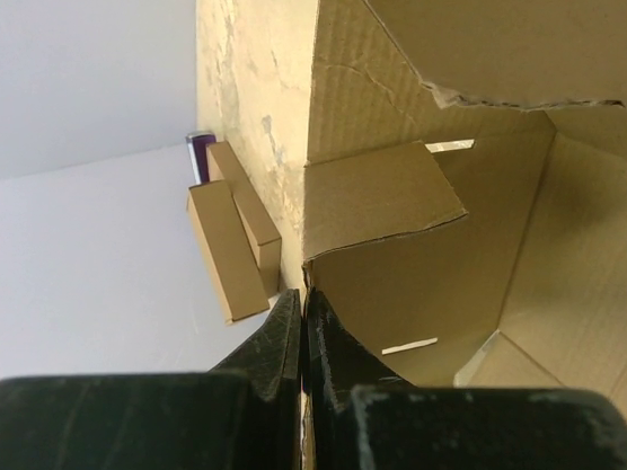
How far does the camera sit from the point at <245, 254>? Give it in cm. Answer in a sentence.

The distance from the camera to the point at <245, 254> is 56.6 centimetres.

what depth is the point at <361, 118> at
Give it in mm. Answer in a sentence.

Seen from the camera, the point at <361, 118> lies at a depth of 145 millimetres.

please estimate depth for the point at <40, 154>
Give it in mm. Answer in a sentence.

From the viewpoint of this photo, the point at <40, 154> is 745 millimetres away.

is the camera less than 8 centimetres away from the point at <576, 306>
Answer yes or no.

no

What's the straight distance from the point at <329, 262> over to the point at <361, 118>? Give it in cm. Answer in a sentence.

A straight line from the point at <329, 262> to the point at <361, 118> would be 5.0 centimetres long.

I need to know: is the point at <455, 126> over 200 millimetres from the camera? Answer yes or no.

no

